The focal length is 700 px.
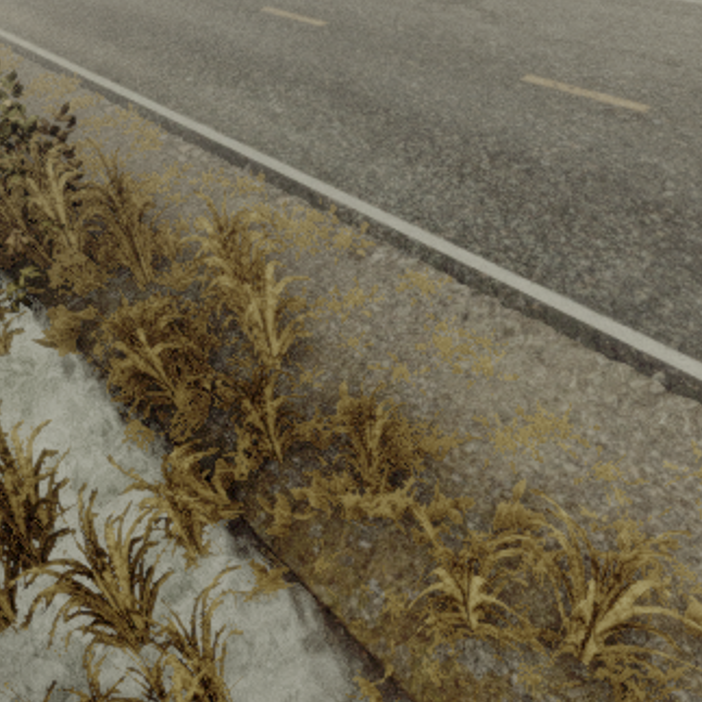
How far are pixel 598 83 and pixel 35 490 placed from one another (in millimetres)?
9091

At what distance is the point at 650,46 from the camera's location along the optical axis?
1089 cm

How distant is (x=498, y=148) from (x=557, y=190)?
1.09 metres

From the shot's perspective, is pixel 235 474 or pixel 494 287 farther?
pixel 494 287

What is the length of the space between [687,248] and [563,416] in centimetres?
260

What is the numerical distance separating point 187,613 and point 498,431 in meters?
3.18

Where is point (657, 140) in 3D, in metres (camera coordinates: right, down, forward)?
(3.70, -2.69, 9.27)

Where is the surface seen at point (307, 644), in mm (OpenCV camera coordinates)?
(-419, 2318, 6047)

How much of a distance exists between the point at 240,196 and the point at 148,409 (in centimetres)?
394

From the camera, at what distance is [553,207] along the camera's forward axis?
8.63 m

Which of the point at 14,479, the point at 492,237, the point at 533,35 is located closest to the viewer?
the point at 14,479

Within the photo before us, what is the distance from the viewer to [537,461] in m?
6.72

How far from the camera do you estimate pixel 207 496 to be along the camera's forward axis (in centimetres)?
626

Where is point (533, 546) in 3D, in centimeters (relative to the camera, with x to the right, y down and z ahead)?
(134, 146, 611)

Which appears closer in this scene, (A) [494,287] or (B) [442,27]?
(A) [494,287]

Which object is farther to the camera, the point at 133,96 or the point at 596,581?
the point at 133,96

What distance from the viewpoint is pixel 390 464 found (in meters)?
6.74

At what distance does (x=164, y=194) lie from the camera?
32.0 ft

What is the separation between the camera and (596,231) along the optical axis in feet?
27.3

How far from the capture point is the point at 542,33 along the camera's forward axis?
11.5 metres

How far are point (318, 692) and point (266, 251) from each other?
3.68m

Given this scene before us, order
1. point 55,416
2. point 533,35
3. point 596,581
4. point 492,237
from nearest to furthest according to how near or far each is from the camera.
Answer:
1. point 596,581
2. point 55,416
3. point 492,237
4. point 533,35

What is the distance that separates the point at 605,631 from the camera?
5152 millimetres
